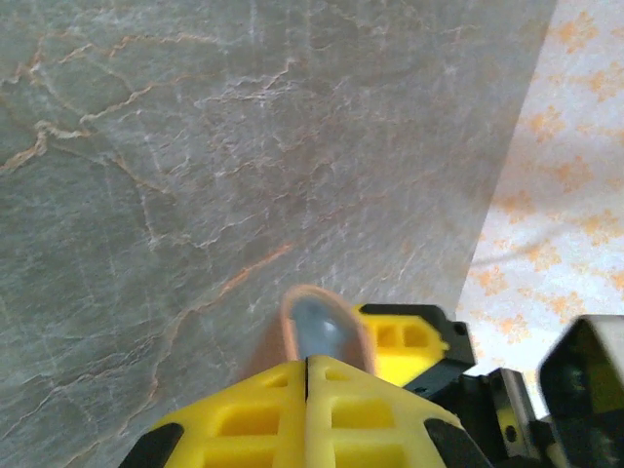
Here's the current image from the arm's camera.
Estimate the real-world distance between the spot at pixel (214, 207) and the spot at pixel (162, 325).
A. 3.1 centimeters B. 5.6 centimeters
B
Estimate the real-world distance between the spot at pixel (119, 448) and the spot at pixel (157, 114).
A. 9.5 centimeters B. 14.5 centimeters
B
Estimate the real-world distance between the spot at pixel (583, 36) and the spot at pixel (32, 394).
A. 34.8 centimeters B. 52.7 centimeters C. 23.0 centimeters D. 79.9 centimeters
D
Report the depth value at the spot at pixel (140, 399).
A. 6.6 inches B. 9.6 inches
A
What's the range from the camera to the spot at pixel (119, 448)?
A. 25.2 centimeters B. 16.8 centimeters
B
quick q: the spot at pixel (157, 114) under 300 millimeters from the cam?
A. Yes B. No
A
